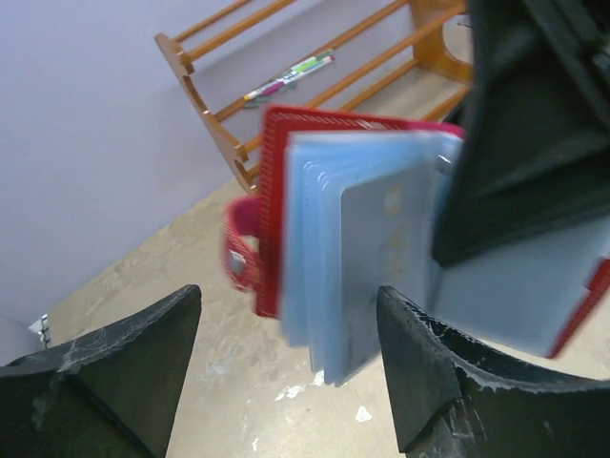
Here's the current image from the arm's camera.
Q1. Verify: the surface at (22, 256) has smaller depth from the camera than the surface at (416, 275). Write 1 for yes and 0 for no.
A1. 0

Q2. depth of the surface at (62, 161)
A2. Its depth is about 58.3 cm.

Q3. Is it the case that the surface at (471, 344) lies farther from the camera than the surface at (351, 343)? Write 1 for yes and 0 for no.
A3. 0

